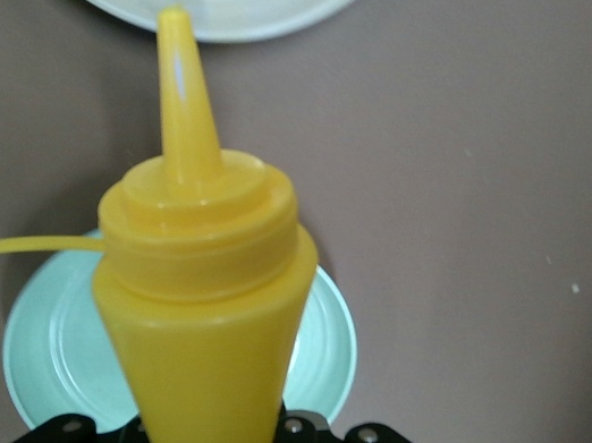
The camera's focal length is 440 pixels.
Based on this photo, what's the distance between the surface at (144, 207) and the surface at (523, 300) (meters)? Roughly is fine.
0.30

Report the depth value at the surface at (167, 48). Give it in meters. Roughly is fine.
0.19

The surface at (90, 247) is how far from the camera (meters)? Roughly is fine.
0.22

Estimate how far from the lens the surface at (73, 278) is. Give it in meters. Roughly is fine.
0.23

